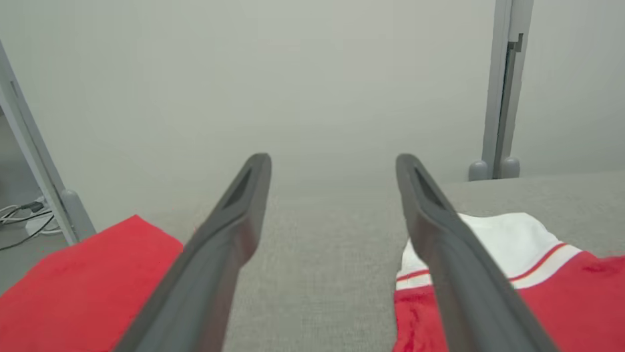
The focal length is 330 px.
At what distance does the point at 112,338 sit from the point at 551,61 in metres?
0.75

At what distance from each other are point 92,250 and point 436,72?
584mm

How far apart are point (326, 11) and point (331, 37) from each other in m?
0.05

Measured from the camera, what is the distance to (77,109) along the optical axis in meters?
0.73

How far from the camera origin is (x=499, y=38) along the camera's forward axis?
557 millimetres

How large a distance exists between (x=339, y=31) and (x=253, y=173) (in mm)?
558

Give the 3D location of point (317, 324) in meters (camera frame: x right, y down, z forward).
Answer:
(0.005, 0.114, 0.265)

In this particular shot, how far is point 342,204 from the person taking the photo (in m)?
0.41

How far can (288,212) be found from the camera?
0.41 meters

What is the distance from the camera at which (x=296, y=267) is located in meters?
0.32

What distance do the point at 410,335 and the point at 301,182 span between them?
1.791ft

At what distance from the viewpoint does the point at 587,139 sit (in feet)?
2.10

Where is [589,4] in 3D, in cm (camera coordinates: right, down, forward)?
(49.8, -30.6, 50.6)

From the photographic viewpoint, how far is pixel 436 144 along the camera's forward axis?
2.217ft

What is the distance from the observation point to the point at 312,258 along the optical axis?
0.33m

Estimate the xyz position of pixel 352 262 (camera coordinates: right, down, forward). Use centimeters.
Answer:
(3.9, 8.0, 31.4)

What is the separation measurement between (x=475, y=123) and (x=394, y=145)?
17.2 cm

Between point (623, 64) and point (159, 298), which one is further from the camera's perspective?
point (623, 64)

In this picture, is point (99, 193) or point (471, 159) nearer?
point (471, 159)

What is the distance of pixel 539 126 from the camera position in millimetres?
637

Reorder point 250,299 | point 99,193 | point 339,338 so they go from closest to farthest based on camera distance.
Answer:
point 339,338 → point 250,299 → point 99,193

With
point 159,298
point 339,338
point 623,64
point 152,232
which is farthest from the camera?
point 623,64

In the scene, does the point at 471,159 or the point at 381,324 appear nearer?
the point at 381,324
